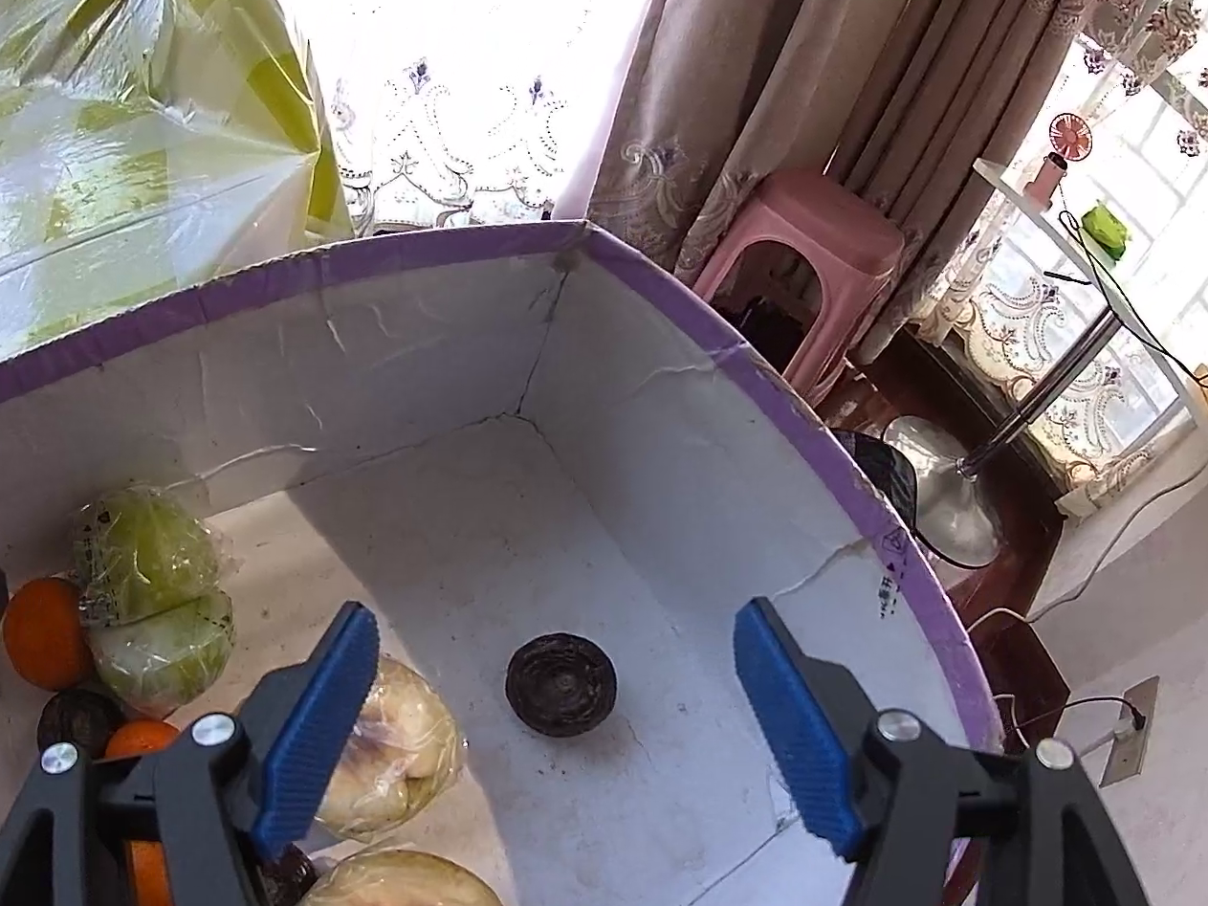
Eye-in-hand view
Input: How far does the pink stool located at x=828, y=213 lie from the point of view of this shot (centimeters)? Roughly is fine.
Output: Depth: 88 cm.
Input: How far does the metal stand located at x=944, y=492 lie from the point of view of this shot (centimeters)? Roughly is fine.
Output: Depth: 119 cm.
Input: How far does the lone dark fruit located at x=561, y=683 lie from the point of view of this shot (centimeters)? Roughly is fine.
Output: Depth: 20 cm.
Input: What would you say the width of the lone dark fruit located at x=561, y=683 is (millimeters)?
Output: I'd say 40 mm.
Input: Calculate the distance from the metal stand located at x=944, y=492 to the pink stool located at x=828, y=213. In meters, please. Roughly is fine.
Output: The distance is about 0.74 m.
